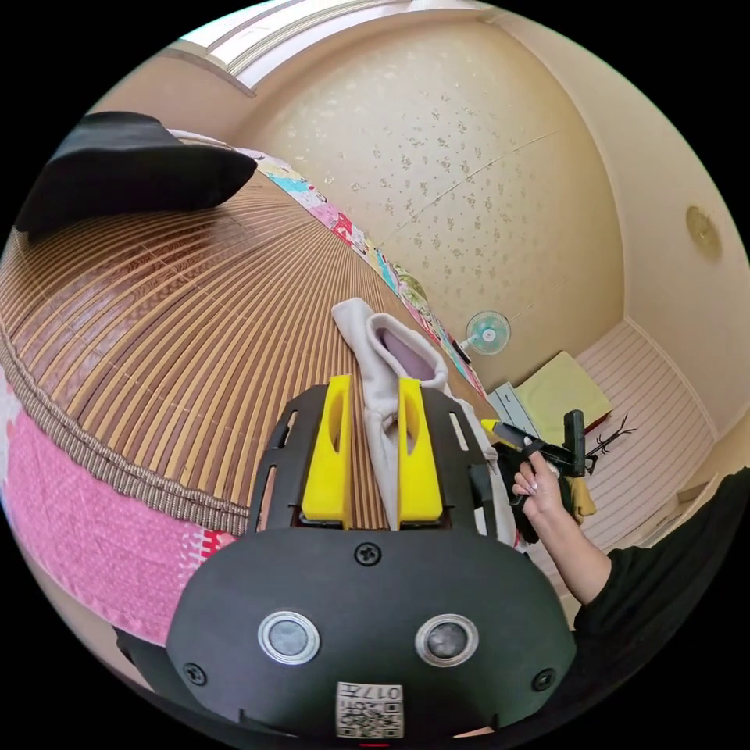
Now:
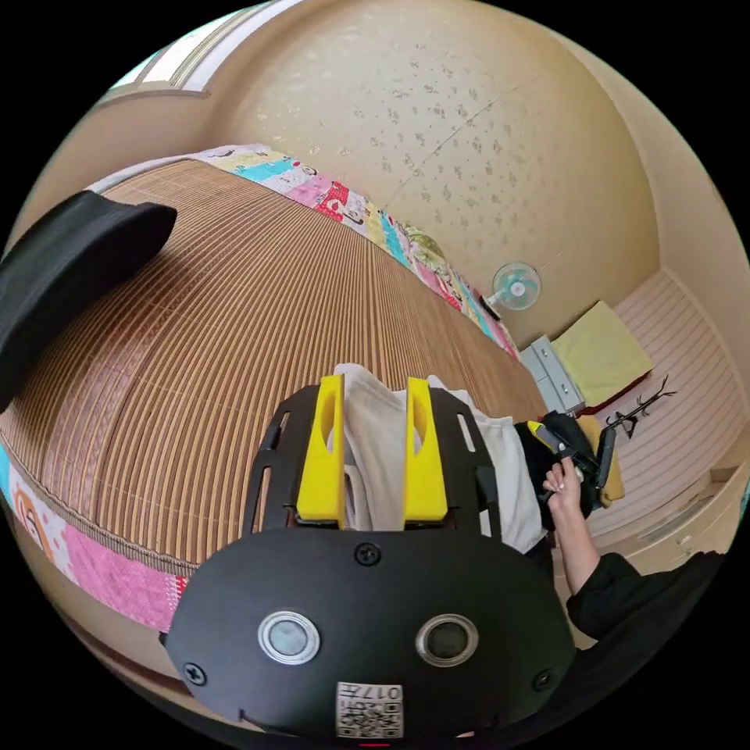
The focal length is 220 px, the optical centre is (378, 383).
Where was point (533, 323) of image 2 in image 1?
[498, 370]
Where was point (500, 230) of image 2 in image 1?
[478, 281]
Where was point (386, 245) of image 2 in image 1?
[384, 277]
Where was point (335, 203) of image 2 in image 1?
[344, 231]
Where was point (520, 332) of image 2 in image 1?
[487, 377]
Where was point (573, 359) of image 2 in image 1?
[534, 404]
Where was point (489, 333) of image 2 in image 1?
[462, 371]
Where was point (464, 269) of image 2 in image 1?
[442, 313]
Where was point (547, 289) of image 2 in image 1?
[514, 338]
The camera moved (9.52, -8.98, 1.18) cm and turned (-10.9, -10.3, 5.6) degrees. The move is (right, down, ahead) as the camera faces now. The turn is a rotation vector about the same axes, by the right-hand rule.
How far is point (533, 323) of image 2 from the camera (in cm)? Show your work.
In image 1: (498, 370)
Lens distortion: too large to triangulate
Depth ≈ 195.9 cm
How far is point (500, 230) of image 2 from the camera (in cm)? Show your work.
In image 1: (478, 281)
Lens distortion: too large to triangulate
Depth ≈ 125.5 cm
